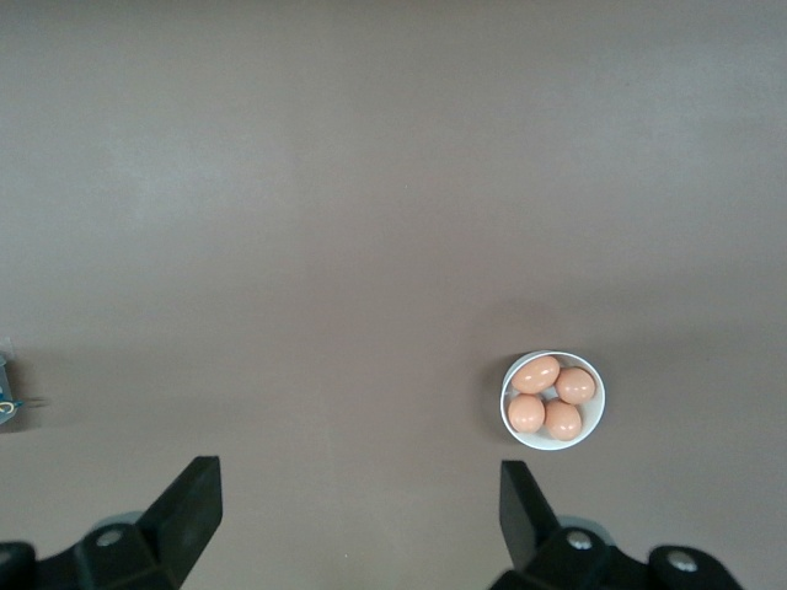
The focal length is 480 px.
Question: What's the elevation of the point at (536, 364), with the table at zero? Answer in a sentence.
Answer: Its height is 3.7 cm.

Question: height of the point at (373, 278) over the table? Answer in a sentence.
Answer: It's 0.0 cm up.

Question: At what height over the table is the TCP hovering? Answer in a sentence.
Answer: The tips are 40.9 cm up.

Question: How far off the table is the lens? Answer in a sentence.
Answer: It's 56.0 cm up.

